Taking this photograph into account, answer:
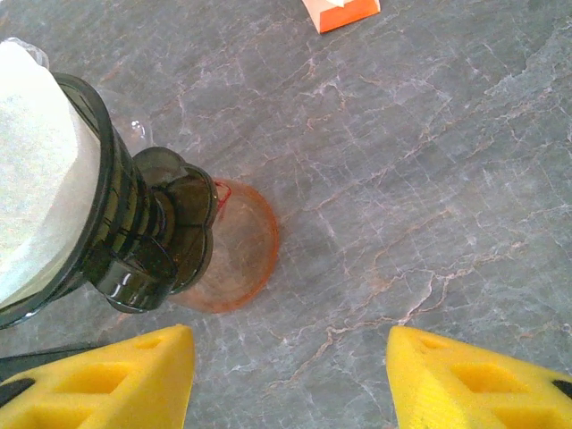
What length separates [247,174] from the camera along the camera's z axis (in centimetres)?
29.7

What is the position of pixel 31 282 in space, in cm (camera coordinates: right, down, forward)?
(-8.6, 2.4, 11.5)

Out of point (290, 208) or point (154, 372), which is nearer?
point (154, 372)

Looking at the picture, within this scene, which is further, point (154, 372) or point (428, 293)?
point (428, 293)

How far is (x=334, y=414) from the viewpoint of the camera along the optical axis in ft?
0.743

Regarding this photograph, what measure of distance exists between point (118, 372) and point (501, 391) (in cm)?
7.7

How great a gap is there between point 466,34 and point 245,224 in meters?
0.220

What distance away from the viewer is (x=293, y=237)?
267mm

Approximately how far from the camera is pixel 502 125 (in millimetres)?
230

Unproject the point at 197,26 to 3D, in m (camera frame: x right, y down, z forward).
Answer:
(-0.098, -0.196, 0.366)

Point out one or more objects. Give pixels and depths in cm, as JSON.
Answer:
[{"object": "dark dripper", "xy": [134, 232], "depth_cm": 14.4}]

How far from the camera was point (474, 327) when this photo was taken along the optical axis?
0.209 metres

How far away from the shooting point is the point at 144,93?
372 mm

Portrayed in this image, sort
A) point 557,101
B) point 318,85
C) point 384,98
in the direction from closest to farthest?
point 557,101 → point 384,98 → point 318,85

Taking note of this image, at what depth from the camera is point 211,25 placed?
358 millimetres

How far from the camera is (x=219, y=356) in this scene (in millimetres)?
267

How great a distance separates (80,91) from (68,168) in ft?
0.148

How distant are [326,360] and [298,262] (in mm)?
71
